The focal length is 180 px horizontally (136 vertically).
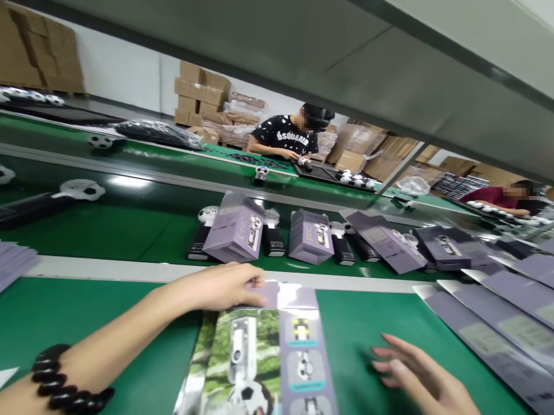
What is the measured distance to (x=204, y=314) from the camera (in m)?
0.258

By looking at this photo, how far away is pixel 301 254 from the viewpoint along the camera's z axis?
0.400 metres

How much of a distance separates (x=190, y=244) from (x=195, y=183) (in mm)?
349

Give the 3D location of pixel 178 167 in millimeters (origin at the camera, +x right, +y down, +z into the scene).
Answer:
(-503, -273, 932)

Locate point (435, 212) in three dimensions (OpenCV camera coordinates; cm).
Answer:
(110.0, 5.0, 120.4)

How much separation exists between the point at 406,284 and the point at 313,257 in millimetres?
247

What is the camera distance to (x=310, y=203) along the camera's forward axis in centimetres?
64.7

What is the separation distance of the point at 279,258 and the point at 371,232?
11.41 inches

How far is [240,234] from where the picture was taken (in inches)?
12.91

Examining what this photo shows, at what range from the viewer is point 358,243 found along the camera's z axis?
0.505 m

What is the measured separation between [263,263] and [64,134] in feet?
3.634

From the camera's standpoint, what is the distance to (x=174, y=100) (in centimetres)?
472.0

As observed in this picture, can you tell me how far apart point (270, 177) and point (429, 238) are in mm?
938

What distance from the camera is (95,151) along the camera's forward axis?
2.291ft

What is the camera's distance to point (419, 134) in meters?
0.951

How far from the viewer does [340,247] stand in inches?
18.58

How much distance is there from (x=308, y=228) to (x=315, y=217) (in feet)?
0.295

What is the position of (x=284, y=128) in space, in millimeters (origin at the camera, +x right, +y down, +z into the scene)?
(53, -731, 1237)
